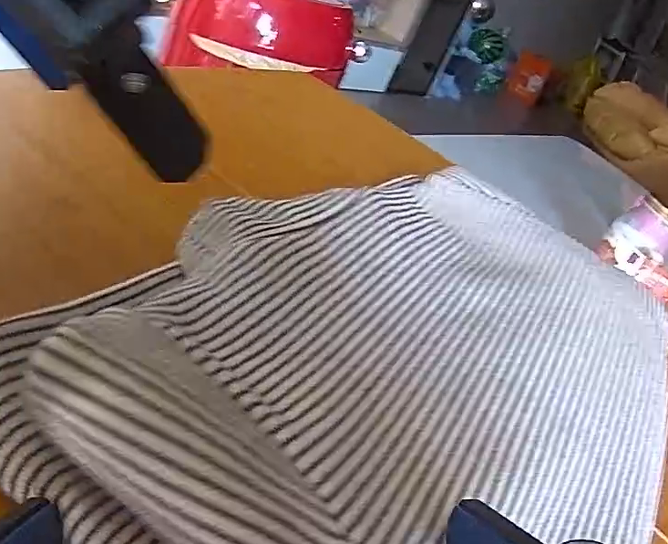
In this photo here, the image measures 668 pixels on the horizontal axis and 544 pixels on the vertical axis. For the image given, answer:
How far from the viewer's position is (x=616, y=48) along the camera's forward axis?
5848 millimetres

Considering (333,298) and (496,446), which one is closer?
(496,446)

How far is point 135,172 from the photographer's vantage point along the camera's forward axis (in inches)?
13.17

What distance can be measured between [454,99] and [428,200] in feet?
11.27

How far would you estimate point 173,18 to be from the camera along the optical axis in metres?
0.87

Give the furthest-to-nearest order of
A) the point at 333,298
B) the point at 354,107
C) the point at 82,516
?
the point at 354,107, the point at 333,298, the point at 82,516

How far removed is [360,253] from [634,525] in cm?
14.9

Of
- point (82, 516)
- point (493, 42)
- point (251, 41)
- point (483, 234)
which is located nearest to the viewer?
point (82, 516)

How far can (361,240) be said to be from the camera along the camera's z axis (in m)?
0.28

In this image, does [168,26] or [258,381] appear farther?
[168,26]

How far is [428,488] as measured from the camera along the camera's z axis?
0.18m

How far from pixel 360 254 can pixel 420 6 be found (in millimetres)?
2856

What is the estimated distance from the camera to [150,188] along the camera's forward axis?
0.33m

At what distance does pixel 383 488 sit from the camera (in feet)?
0.57

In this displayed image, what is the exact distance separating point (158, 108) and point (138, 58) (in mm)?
18

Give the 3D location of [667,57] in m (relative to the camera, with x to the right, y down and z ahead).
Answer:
(3.198, -2.078, 5.721)

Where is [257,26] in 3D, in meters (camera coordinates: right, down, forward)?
(-0.092, -0.318, 0.838)

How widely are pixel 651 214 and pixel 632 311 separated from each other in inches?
21.49

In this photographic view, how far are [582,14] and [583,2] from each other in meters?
0.13

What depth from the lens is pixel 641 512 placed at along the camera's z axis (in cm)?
22.4

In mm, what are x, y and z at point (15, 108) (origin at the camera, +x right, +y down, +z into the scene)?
(-175, -96, 347)

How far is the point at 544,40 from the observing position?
4703mm

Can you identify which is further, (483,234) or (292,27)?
(292,27)
